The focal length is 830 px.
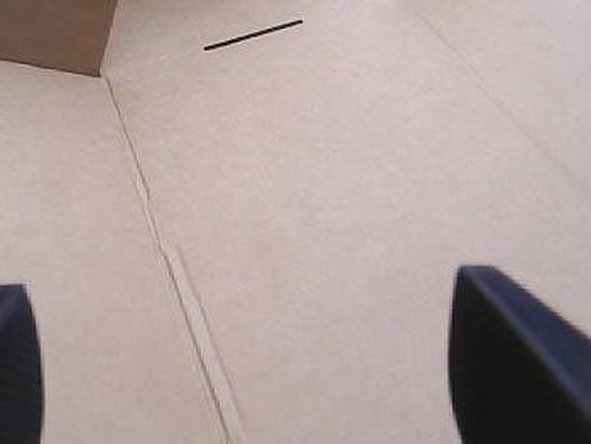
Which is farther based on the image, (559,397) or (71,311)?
(71,311)

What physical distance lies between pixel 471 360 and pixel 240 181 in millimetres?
276

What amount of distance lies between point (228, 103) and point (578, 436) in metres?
0.35

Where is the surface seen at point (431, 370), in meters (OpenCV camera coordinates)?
(0.047, 0.052, 0.309)

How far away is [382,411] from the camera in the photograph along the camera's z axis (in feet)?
0.98

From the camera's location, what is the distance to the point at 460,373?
0.12m

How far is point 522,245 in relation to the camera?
0.35 metres

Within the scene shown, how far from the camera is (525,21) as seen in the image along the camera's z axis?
459 mm

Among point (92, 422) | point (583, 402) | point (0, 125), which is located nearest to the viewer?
point (583, 402)

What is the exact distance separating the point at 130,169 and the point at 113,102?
0.06m

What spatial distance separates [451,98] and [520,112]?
0.03 meters

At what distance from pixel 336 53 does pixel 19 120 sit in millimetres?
173

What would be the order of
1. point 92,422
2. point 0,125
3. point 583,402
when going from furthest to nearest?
point 0,125
point 92,422
point 583,402

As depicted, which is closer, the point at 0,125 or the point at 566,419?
the point at 566,419

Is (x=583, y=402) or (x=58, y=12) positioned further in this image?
(x=58, y=12)

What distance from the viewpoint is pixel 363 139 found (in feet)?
1.31

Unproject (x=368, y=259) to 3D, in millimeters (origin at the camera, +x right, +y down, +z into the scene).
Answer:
(30, 15, 347)

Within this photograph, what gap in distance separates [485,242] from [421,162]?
53 mm

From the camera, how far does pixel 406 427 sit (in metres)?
0.29

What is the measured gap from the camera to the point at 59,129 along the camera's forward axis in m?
0.42

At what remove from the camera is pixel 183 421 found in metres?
0.30

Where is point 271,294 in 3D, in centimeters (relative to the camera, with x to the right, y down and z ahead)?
(-1.0, 2.8, 33.6)

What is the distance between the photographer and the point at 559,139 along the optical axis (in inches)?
15.36
